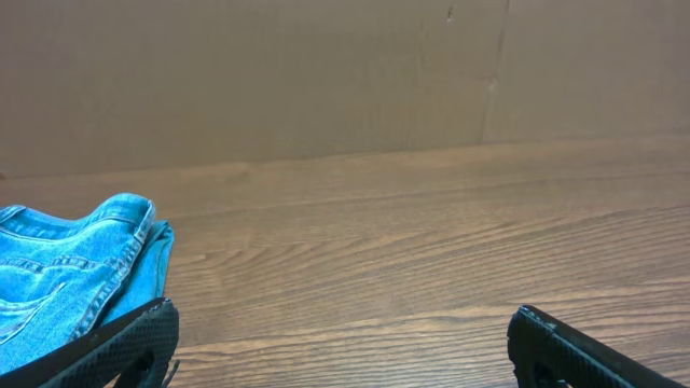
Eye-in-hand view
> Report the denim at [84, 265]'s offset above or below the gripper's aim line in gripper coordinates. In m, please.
The up/down offset of the denim at [84, 265] from the tool axis, in the end effector's frame, is 0.117 m down.
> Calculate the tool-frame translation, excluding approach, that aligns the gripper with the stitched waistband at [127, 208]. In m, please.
Shift 0.220 m to the left and 0.095 m down.
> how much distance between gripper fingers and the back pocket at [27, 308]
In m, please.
About 0.314 m straight-line.
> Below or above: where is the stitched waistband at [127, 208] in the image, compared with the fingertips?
The stitched waistband at [127, 208] appears above the fingertips in the image.
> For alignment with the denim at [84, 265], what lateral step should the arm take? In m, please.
Just about 0.228 m to the left.
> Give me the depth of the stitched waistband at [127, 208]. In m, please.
I'd say 0.351 m.
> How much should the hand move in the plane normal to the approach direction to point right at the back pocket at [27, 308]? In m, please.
The in-plane displacement from the gripper axis to the back pocket at [27, 308] amounts to 0.252 m to the left and 0.130 m down.
